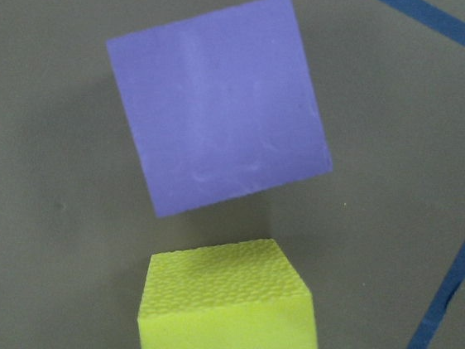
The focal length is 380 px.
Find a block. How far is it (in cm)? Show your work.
Location: (228, 295)
Opposite edges: (143, 293), (310, 293)
Span in pixels = 310 − 143 = 167 px
Real span ≈ 6.1 cm
Depth = focal length × real span ÷ span in pixels = 380 × 6.1 ÷ 167 = 13.9 cm
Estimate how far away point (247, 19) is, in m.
0.121
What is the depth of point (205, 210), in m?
0.188
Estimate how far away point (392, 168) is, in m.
0.189
